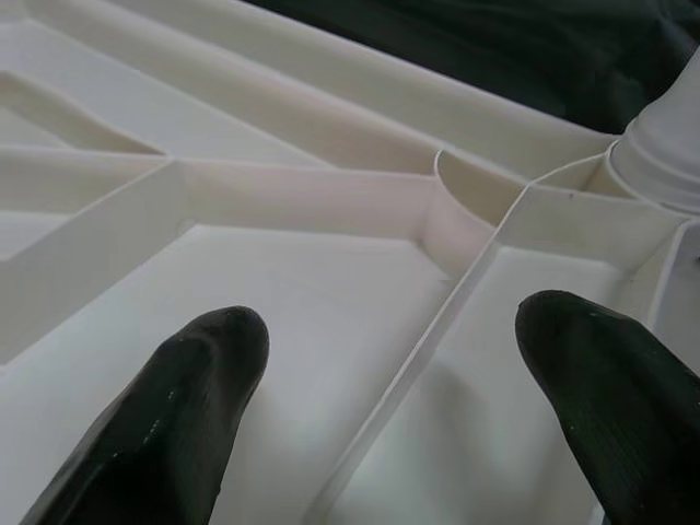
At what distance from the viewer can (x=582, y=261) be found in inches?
7.09

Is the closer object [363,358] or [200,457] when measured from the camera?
[200,457]

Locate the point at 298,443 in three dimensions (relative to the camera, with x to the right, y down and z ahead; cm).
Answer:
(-1.7, 5.2, 12.8)

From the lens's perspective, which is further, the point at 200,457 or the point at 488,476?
the point at 488,476

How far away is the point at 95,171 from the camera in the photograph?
0.519 ft

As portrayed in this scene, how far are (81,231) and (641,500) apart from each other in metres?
0.160

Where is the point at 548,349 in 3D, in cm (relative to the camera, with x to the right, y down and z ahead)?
(3.9, 1.7, 9.0)

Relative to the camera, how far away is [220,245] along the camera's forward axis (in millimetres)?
181

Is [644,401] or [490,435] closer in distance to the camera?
[644,401]

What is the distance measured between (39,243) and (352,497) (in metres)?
0.116

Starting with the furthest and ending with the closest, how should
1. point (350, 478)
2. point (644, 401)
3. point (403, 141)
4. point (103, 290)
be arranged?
point (403, 141) → point (103, 290) → point (350, 478) → point (644, 401)

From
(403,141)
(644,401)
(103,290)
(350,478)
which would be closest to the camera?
(644,401)

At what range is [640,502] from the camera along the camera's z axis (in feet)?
0.204

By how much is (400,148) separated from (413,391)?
125mm

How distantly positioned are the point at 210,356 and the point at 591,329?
0.216 feet

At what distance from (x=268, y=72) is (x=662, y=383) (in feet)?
0.773

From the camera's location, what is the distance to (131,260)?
168 mm

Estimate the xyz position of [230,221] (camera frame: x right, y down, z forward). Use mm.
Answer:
(-53, -18, 187)

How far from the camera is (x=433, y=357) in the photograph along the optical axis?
0.482ft

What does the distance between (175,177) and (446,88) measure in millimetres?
134

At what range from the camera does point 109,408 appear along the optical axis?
65mm

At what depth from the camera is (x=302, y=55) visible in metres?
0.244

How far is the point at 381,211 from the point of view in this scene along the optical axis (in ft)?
0.597
